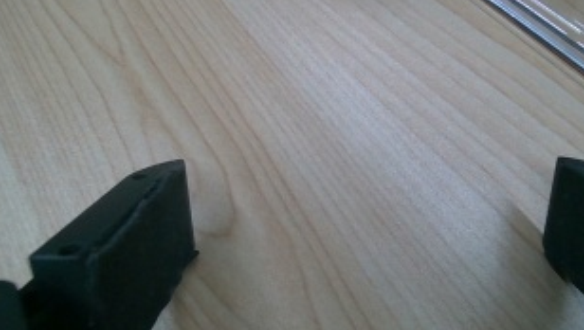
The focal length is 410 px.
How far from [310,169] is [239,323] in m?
0.04

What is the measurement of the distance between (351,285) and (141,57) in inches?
3.64

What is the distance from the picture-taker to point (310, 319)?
93 millimetres

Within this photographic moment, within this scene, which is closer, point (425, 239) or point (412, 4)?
point (425, 239)

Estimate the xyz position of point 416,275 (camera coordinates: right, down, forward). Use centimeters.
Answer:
(2.9, 2.6, 9.4)

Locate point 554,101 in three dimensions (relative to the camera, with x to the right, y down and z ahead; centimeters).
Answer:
(7.6, -1.8, 11.1)

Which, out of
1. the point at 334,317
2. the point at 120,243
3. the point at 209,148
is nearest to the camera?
the point at 120,243

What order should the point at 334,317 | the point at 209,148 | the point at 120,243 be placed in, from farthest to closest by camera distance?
the point at 209,148 > the point at 334,317 > the point at 120,243

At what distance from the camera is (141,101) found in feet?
0.40

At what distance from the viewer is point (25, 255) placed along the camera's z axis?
105mm

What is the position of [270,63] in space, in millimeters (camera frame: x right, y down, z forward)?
(-6, -31, 125)

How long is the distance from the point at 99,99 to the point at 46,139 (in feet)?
0.06

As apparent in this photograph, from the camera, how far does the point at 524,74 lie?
116 mm

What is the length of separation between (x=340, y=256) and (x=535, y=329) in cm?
4.6

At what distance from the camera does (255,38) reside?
0.13 meters

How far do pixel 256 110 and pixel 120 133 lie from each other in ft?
0.12

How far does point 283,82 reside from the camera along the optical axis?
0.12m

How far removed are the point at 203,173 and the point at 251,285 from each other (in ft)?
0.10

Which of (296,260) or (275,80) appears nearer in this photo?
(296,260)

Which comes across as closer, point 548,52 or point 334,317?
point 334,317

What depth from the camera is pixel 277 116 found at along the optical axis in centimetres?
11.7

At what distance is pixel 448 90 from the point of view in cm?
11.6

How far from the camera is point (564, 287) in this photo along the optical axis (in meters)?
0.09
